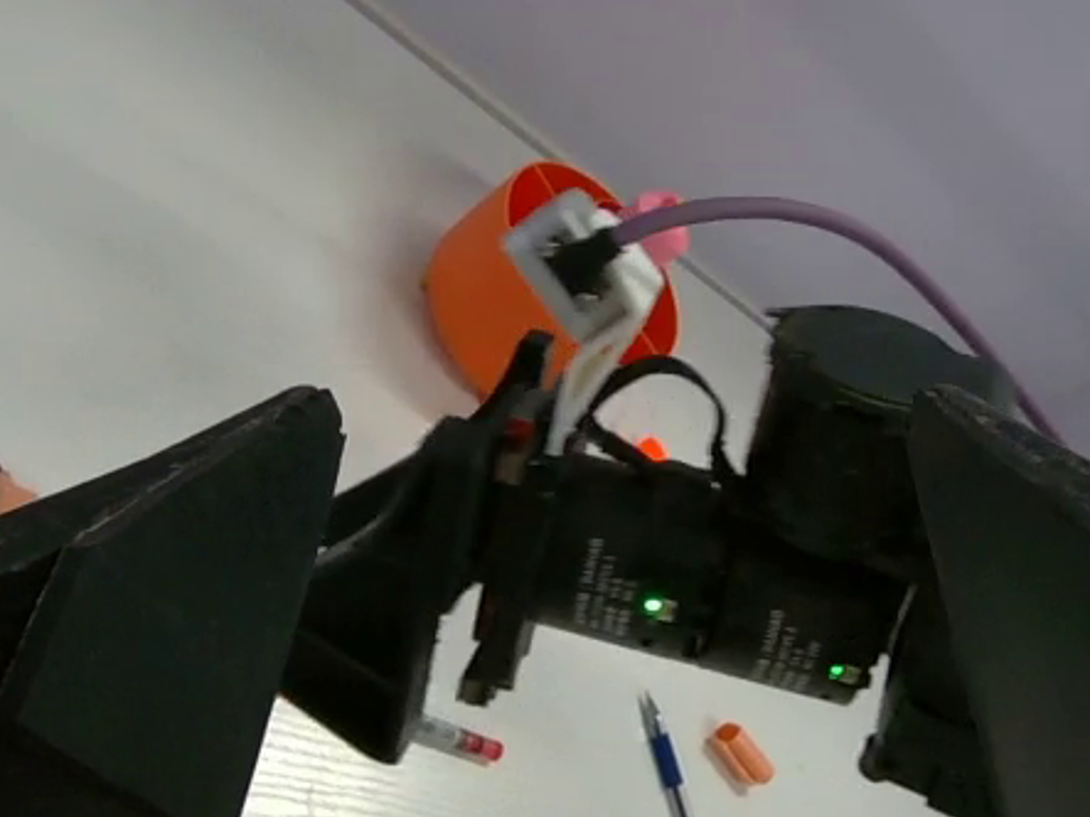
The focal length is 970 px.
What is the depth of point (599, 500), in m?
0.289
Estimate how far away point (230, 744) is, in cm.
11.4
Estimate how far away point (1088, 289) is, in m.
0.969
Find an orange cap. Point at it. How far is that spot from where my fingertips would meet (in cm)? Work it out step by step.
Where the fingertips would meet: at (621, 404), depth ≈ 14.9 cm
Orange cap: at (731, 741), depth ≈ 59.5 cm
Forward = object depth - fingertip depth = 59.5 - 14.9 = 44.6 cm
Right of the fingertips ≈ 5.1 cm
Down from the fingertips ≈ 25.8 cm
Straight-line distance = √(forward² + right² + down²) = √(44.6² + 5.1² + 25.8²) = 51.8 cm
